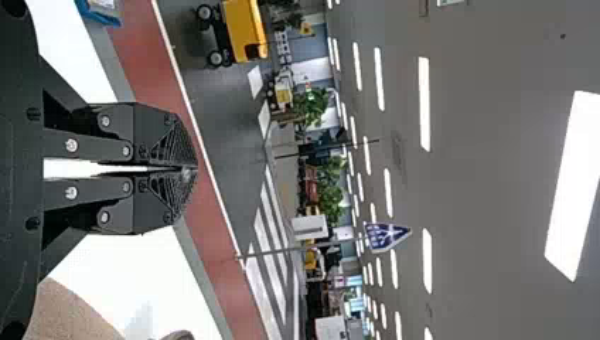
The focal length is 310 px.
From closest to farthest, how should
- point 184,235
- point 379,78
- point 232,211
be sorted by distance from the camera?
point 184,235, point 232,211, point 379,78

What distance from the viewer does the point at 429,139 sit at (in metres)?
4.225

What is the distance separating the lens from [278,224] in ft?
22.343

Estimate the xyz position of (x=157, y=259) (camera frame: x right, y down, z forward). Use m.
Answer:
(-0.287, 0.183, 0.613)

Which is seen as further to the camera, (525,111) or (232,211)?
(232,211)

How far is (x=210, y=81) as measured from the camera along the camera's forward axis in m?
3.937

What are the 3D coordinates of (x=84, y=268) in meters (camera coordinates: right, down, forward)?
(-0.312, 0.144, 0.438)

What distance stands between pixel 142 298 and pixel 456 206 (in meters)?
3.912

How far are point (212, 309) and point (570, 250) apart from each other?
2781mm

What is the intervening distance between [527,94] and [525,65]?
0.198m

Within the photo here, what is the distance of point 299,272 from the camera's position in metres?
8.683

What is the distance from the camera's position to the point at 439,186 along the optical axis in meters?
4.202

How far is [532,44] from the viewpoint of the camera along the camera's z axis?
2045 mm

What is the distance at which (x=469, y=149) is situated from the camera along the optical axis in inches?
125.23

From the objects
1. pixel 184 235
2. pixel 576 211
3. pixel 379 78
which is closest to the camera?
pixel 576 211

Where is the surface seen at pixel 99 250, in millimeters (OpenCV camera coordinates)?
(-311, 126, 472)

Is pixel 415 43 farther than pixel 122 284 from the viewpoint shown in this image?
Yes

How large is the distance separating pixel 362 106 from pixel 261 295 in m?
6.104

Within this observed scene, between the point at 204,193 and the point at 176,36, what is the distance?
1.608 metres

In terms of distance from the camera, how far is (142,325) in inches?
21.04

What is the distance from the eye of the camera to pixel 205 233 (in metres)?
2.925

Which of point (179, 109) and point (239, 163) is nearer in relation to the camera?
point (179, 109)

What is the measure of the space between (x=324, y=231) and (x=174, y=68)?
5.969 metres
